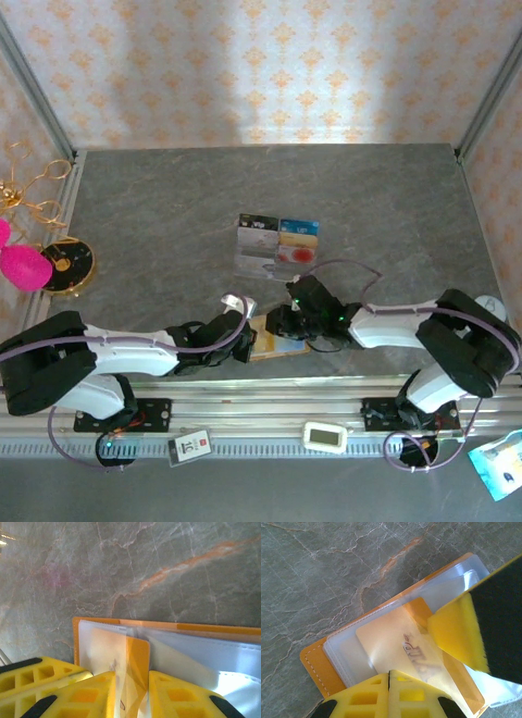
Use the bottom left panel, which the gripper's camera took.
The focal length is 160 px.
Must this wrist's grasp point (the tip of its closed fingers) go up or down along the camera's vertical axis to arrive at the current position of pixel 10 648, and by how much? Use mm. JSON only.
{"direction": "down", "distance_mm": 28}

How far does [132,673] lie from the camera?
0.098 m

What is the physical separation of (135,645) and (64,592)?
0.350ft

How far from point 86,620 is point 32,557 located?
139 mm

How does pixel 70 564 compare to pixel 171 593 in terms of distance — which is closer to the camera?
pixel 171 593

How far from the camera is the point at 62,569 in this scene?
6.29 inches

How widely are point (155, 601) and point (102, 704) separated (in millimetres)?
60

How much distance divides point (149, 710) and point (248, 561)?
90 mm

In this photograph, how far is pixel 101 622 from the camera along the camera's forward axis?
127 mm

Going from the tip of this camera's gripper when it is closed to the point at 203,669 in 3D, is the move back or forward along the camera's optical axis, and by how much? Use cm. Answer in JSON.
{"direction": "back", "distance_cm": 2.1}

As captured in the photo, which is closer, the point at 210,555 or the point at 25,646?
the point at 210,555

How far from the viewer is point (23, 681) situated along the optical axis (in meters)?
0.108

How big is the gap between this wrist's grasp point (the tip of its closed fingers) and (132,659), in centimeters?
1.1

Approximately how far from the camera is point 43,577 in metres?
0.192

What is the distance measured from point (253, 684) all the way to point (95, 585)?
11.4 centimetres

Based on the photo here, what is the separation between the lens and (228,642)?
0.066 m

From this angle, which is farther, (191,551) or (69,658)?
(69,658)

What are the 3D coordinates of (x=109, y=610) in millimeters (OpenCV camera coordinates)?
(-17, -6, 120)

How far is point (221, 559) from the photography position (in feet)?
0.227

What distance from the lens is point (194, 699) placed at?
2.53 inches

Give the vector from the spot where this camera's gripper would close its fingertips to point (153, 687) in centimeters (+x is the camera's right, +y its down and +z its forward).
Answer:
(1.0, -0.1, -1.6)

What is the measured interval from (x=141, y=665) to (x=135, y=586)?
4.8cm

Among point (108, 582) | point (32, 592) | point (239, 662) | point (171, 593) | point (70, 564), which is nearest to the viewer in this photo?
point (239, 662)

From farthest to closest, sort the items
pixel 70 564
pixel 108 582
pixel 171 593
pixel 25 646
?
pixel 25 646
pixel 70 564
pixel 108 582
pixel 171 593

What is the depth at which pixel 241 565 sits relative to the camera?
0.213ft

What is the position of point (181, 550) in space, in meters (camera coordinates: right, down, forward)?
(0.025, -0.034, 0.081)

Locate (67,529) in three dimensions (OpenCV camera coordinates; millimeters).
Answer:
(-61, -83, 147)
